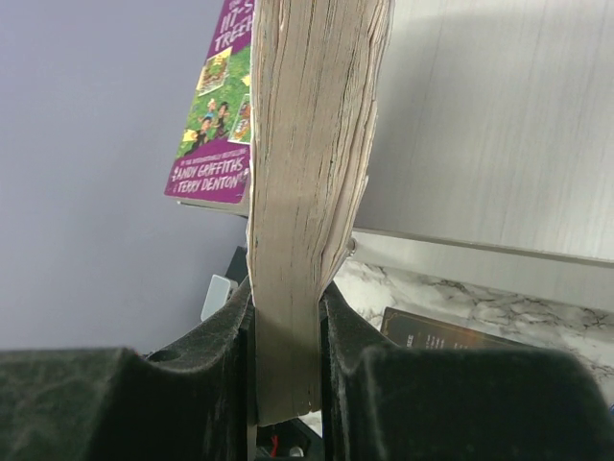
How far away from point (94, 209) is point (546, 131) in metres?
0.699

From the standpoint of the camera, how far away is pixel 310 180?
0.336ft

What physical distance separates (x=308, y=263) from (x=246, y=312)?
22mm

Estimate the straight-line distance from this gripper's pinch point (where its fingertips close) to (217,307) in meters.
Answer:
0.688

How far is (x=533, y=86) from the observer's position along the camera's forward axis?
0.586ft

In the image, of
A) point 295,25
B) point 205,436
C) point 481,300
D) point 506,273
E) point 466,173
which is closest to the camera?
point 205,436

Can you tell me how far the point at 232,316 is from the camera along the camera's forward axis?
9.9 centimetres

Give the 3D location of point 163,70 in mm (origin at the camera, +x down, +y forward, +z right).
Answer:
(-300, 690, -271)

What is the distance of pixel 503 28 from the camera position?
0.196 metres

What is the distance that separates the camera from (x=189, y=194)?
0.303m

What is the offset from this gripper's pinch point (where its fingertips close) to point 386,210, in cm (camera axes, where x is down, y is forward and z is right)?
(-3.2, 6.6, 4.9)

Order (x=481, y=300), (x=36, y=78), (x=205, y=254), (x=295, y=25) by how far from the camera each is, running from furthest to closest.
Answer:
(x=205, y=254) > (x=36, y=78) > (x=481, y=300) > (x=295, y=25)

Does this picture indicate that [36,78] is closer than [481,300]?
No

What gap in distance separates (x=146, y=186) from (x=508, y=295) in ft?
2.103

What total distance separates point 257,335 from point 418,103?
170mm

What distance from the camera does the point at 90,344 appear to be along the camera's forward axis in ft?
2.348

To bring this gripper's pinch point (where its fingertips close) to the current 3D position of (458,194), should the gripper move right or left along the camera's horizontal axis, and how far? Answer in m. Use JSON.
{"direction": "right", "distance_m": 0.081}

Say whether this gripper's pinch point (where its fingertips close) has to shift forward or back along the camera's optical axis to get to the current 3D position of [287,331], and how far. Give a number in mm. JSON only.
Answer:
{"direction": "back", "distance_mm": 41}

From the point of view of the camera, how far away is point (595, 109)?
160 mm

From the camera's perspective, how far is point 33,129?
57.7 cm

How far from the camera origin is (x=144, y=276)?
0.758 meters

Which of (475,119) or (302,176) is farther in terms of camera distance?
(475,119)

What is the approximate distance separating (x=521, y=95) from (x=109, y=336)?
2.608 ft

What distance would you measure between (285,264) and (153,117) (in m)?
0.693

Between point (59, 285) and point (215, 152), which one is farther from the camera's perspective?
point (59, 285)

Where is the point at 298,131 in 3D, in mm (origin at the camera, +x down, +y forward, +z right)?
(-27, 99, -3)

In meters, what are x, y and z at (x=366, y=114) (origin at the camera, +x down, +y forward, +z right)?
(-0.032, 0.101, 0.015)
